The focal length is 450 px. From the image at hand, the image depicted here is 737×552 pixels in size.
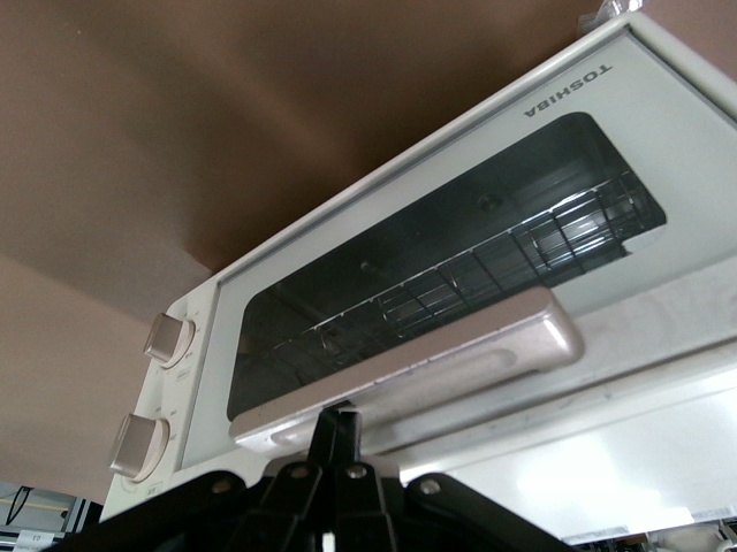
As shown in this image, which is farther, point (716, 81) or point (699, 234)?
point (716, 81)

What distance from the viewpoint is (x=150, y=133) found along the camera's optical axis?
0.898 ft

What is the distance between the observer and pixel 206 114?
267mm

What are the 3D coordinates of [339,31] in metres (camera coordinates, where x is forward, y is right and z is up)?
(0.238, -0.019, 0.133)

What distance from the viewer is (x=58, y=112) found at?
259 millimetres

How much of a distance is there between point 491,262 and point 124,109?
229 millimetres

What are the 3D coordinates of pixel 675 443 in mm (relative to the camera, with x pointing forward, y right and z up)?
(146, 100, -56)

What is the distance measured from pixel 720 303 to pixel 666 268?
1.9 centimetres

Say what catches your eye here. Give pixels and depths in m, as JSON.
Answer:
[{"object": "oven door", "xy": [599, 127], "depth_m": 0.190}]

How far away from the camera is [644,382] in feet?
0.415

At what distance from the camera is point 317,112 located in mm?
272

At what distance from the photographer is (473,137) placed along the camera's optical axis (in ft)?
0.791

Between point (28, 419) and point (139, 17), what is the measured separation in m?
0.547

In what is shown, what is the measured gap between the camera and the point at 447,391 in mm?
146

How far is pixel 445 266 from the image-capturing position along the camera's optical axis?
0.719ft

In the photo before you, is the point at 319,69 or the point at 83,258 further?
the point at 83,258

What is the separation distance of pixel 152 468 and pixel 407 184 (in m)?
0.214

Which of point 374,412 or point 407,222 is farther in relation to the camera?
point 407,222
